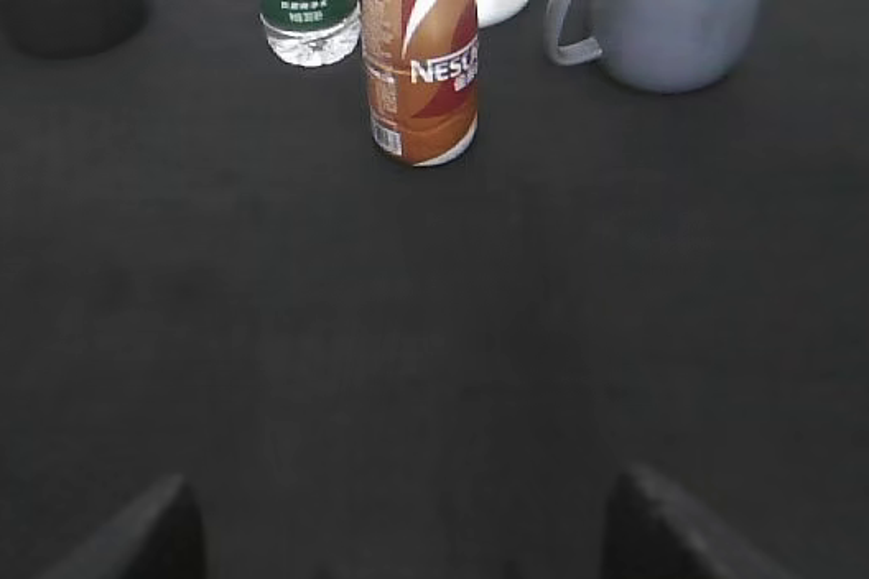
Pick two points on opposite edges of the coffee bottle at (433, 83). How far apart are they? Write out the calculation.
Real span ≈ 5.1 cm
Edge pixels: (366, 83), (474, 83)
Apparent span = 474 − 366 = 108 px
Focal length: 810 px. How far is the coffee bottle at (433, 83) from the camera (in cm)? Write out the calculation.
Distance from the camera = focal length × real span ÷ apparent span = 810 × 5.1 ÷ 108 = 38.2 cm
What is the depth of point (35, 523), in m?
0.293
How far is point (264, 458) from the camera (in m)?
0.302
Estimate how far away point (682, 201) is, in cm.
36.7
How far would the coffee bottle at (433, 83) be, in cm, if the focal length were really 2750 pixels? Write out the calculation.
Distance from the camera = focal length × real span ÷ apparent span = 2750 × 5.1 ÷ 108 = 129.9 cm
